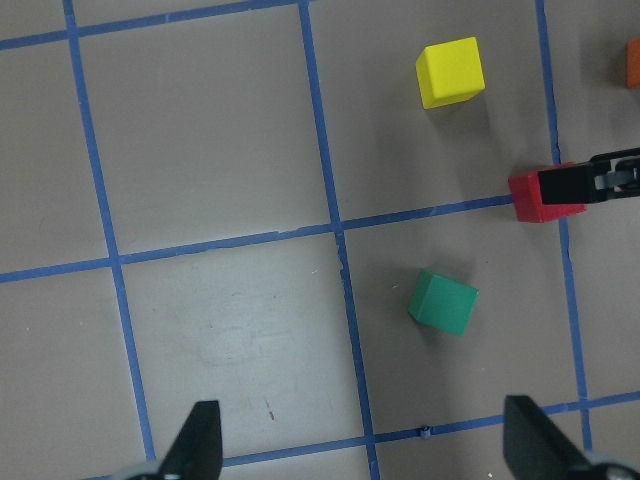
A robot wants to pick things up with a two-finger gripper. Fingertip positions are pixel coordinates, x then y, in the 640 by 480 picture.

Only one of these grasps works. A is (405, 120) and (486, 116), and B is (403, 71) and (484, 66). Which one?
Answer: B

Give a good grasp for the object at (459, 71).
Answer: [[438, 35], [448, 120]]

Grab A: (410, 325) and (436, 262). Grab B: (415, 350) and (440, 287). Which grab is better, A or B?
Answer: A

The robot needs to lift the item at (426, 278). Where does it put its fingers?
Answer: [[408, 324], [469, 274]]

